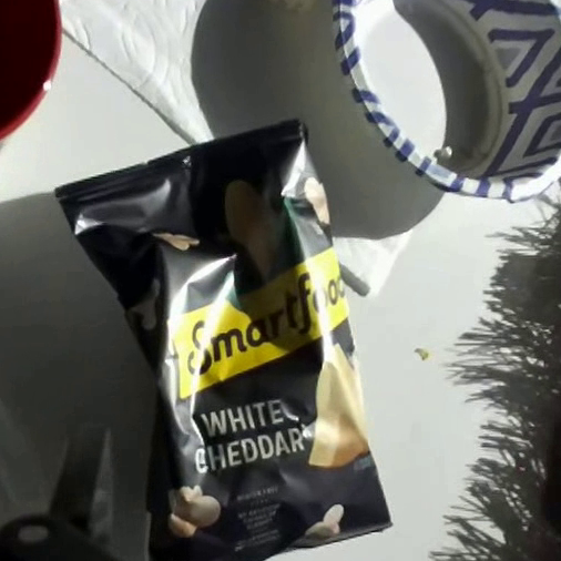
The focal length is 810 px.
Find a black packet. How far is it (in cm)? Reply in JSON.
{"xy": [240, 356], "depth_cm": 29.0}
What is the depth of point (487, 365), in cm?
40.4
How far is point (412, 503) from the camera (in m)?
0.375
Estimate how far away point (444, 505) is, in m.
0.381
